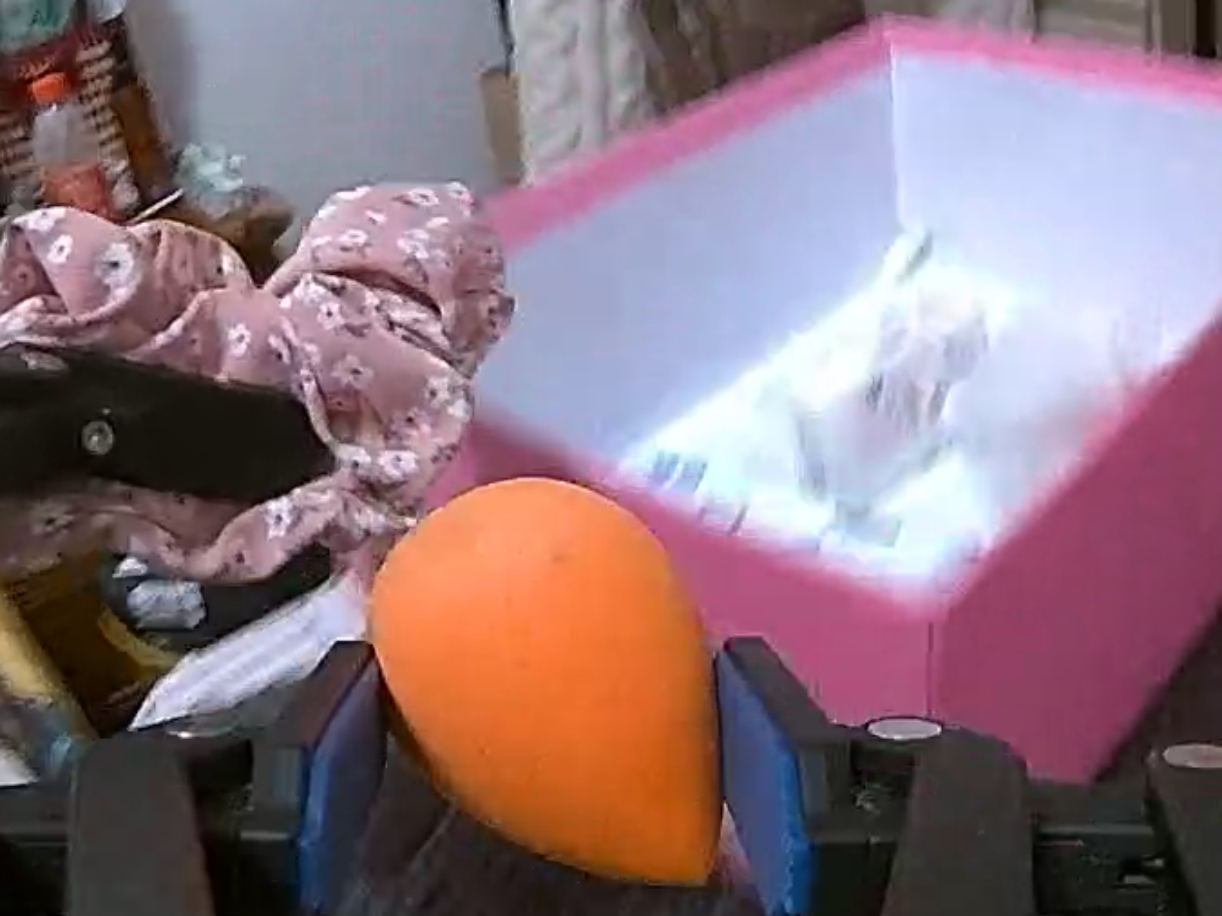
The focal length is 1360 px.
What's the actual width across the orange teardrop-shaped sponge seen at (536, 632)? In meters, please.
0.031 meters.
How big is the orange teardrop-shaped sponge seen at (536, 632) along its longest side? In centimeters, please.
4.4 centimeters.
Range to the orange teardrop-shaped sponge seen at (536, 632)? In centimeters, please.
13.0 centimeters.
